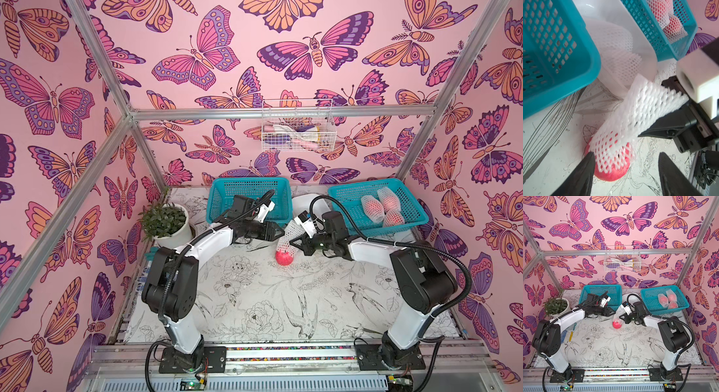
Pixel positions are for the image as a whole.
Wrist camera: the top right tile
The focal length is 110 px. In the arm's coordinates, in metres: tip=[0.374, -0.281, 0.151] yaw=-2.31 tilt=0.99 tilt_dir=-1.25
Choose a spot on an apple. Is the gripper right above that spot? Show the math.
Apple: pixel (612, 173)
Spot straight below the gripper: (603, 152)
Gap right in the picture ≈ 0.025 m
Gap up in the picture ≈ -0.027 m
Picture right, in the arm's axes = (cos(yaw), sin(yaw)) = (cos(-2.31), sin(-2.31)) = (-0.674, -0.739)
Picture up, in the arm's axes = (-sin(yaw), cos(yaw)) = (0.739, -0.674)
Move = gap right × picture right + gap up × picture up = 0.025 × (-0.674, -0.739) + (-0.027) × (0.739, -0.674) = (-0.037, 0.000) m
Goal = tip + move = (0.374, -0.281) + (-0.037, 0.000) = (0.337, -0.281) m
Length of the move = √((-0.037)² + 0.000²) = 0.037 m
Lined up (within 0.02 m)? 0.037 ≥ 0.02, so no
